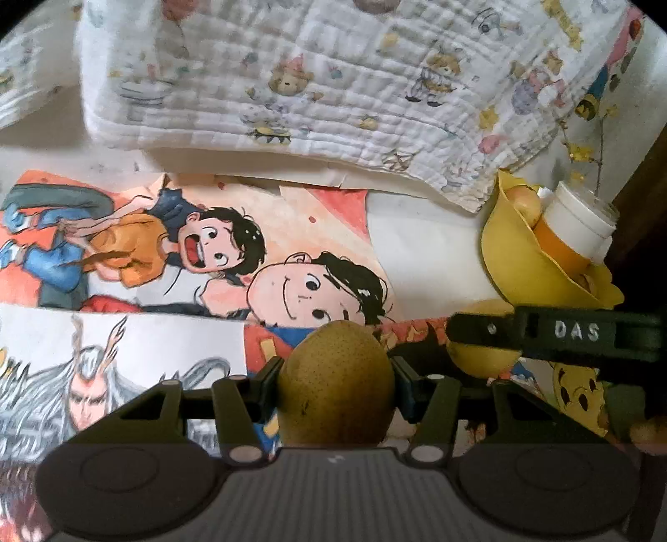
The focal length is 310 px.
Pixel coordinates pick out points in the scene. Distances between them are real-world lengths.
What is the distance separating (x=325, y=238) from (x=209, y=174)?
0.126 metres

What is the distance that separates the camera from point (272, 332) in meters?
0.213

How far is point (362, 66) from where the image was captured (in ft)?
0.619

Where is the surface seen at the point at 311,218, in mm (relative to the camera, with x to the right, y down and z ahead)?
(-24, -69, 299)

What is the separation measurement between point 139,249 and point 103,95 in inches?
4.94

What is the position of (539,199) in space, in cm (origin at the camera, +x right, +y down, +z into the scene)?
(24.1, -10.5, 29.7)

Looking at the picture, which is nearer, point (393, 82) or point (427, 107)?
point (393, 82)

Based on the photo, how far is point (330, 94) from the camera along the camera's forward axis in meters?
0.204

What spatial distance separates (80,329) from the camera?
0.501 ft

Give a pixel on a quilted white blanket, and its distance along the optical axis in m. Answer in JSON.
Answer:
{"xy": [334, 75], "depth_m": 0.191}

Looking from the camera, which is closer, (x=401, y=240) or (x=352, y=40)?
(x=352, y=40)

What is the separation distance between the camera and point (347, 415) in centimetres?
10.4

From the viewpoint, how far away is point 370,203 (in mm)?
340

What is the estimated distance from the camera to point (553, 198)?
27.0 centimetres

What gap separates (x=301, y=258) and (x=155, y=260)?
0.127 metres

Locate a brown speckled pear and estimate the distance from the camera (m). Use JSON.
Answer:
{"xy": [336, 375], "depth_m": 0.109}

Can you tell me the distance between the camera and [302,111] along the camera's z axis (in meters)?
0.211

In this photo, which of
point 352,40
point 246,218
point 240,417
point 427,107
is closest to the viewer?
point 240,417

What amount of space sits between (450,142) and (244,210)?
211mm
